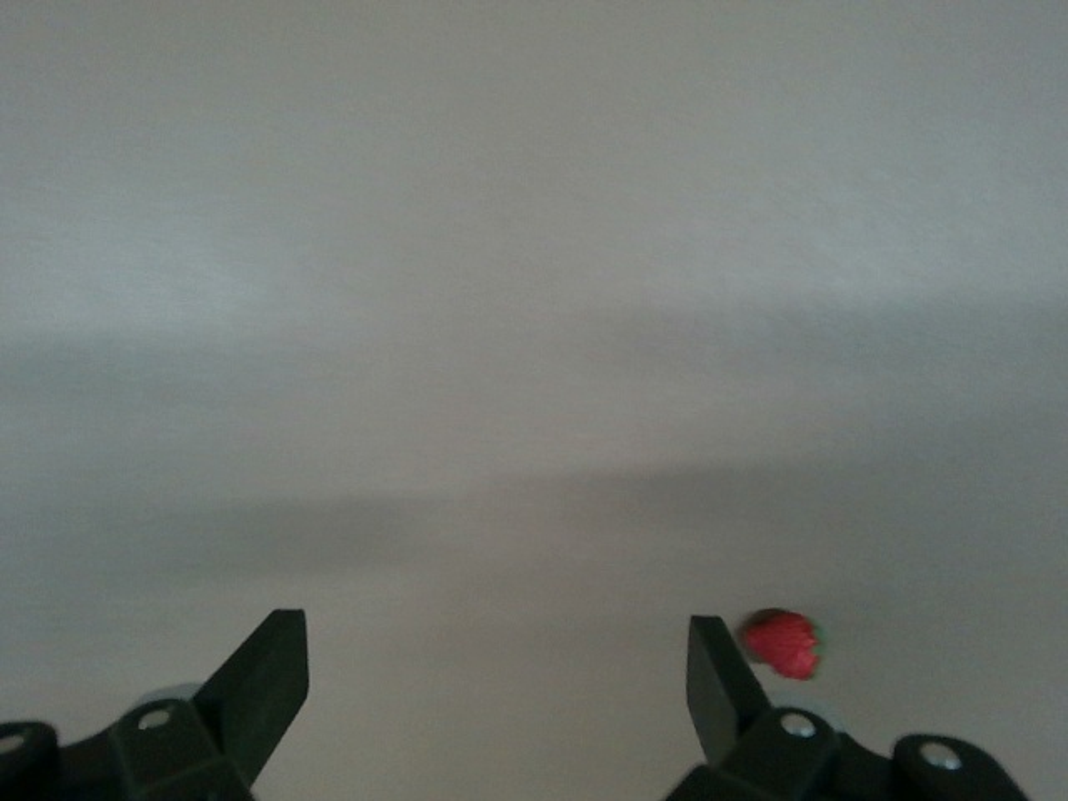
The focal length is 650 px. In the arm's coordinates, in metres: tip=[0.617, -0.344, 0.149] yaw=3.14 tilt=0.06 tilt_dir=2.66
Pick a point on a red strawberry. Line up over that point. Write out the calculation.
Red strawberry: at (785, 638)
Where the gripper would land: (501, 500)
Gap right in the picture ≈ 0.136 m
Gap up in the picture ≈ -0.071 m
Picture right, in the arm's axes = (cos(yaw), sin(yaw)) = (cos(3.14), sin(3.14)) = (-1.000, 0.002)
Picture up, in the arm's axes = (-sin(yaw), cos(yaw)) = (-0.002, -1.000)
Move = gap right * picture right + gap up * picture up = 0.136 * (-1.000, 0.002) + (-0.071) * (-0.002, -1.000) = (-0.136, 0.071) m
New position = tip + move = (0.617, -0.344) + (-0.136, 0.071) = (0.481, -0.273) m
Distance to move = sqrt((-0.136)^2 + 0.071^2) = 0.153 m
Lined up to begin with (within 0.02 m)? 0.153 >= 0.02, so no
